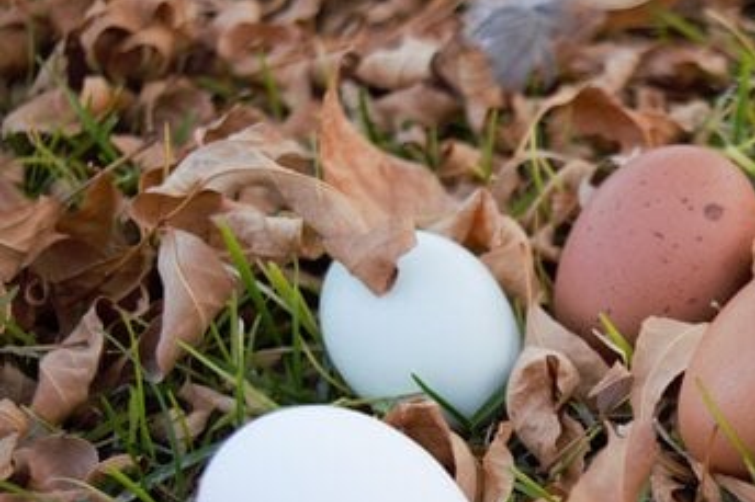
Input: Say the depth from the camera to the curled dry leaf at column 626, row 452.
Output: approximately 382 mm
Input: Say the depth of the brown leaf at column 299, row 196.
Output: approximately 432 mm
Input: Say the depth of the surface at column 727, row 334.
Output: approximately 387 mm
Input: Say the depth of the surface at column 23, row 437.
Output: approximately 412 mm
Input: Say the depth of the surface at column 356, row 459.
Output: approximately 364 mm
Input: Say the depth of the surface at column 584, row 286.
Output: approximately 427 mm
